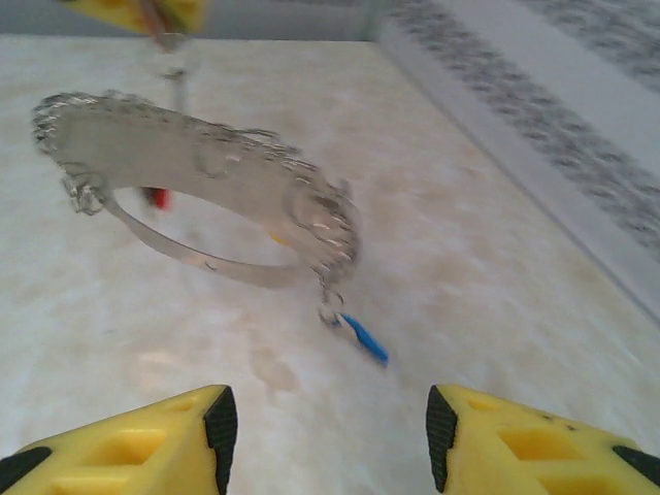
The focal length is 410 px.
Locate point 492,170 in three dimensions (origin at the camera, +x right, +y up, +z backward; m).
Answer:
(0.233, 0.117, -0.580)

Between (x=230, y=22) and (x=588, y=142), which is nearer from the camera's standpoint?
(x=588, y=142)

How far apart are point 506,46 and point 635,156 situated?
0.24 m

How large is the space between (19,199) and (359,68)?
20.68 inches

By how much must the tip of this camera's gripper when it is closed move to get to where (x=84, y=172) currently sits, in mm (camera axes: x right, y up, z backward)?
(-130, 77, -118)

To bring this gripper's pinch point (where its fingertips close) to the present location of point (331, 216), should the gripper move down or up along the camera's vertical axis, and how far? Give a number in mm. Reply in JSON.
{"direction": "up", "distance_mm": 51}

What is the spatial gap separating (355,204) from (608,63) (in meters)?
0.35

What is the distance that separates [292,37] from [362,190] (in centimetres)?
42.4

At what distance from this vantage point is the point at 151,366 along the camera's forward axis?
0.29m

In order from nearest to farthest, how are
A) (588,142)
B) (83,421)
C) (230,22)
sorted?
1. (83,421)
2. (588,142)
3. (230,22)

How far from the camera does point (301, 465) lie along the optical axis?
27.7 centimetres

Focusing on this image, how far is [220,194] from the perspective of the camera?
0.596ft

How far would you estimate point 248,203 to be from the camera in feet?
0.59

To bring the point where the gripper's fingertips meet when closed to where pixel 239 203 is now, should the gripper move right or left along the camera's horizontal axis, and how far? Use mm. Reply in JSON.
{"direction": "left", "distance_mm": 41}

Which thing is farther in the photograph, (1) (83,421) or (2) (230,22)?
(2) (230,22)

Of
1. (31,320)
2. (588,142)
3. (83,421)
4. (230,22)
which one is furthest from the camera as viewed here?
(230,22)

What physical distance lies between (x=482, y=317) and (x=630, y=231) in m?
0.26

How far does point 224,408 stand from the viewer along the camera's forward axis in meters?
0.09

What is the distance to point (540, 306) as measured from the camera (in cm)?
43.3

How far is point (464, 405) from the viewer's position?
0.08 meters

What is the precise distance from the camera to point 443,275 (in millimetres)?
424

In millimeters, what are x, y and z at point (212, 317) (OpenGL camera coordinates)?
(-95, -53, -329)

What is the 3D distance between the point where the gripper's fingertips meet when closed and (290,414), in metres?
0.22

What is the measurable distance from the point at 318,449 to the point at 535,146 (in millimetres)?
511

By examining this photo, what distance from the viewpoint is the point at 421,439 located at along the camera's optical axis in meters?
0.31

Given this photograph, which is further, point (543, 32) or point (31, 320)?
point (543, 32)

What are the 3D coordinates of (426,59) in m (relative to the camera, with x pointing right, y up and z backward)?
(0.168, 0.336, -0.704)
